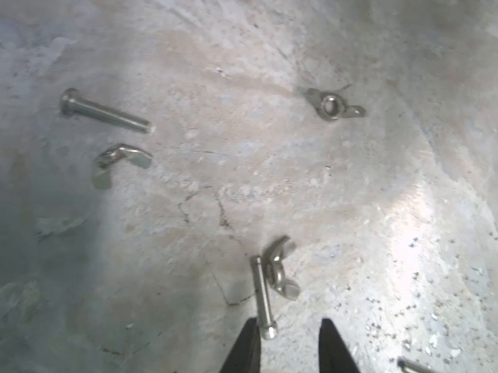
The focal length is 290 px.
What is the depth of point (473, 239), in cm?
15.0
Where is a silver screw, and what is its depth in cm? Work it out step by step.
Location: (72, 102)
Edges: (60, 99), (139, 117)
Size in the image = sqrt((139 - 60)**2 + (117 - 99)**2) = 81 px
True size ~ 3.8 cm
Depth = focal length * true size / size in the image = 290 * 3.8 / 81 = 13.6 cm
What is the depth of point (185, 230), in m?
0.141
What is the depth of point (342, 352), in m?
0.076
